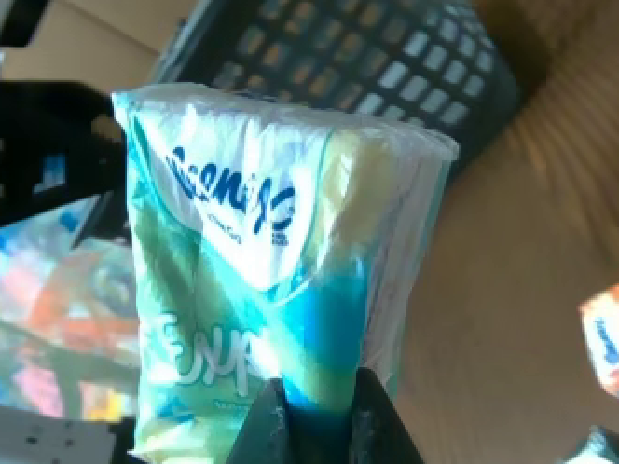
1. closer to camera: the spot at pixel 431,394 or the spot at pixel 431,256?
spot at pixel 431,394
2. closer to camera: the pack at 273,245 or the spot at pixel 56,8?
pack at 273,245
3. closer to camera: the spot at pixel 455,213 or the spot at pixel 43,269?
spot at pixel 455,213
4. closer to camera: the spot at pixel 62,90 or the spot at pixel 114,12?
spot at pixel 62,90
5. Please give distance of the spot at pixel 56,8 from the pack at 273,245. (Unit: millimetres)
921
6. The spot at pixel 431,394 and the spot at pixel 455,213: distance? (Unit: millimetres)
165
7. How far off is the spot at pixel 62,90 from the spot at pixel 43,269? (Unit: millimetres)
882
